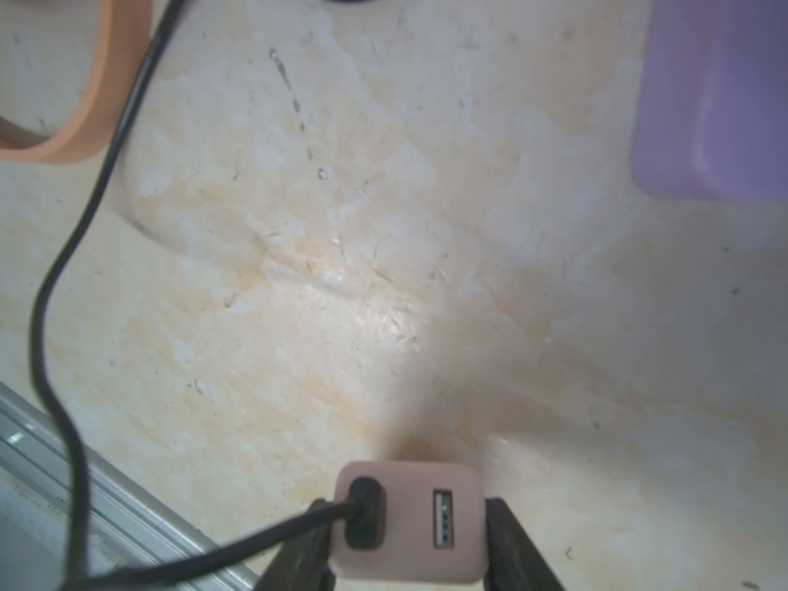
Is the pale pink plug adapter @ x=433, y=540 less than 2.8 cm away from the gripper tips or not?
yes
